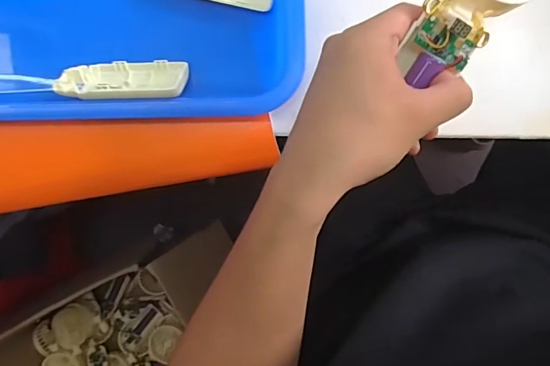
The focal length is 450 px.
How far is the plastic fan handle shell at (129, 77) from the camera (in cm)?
38.1
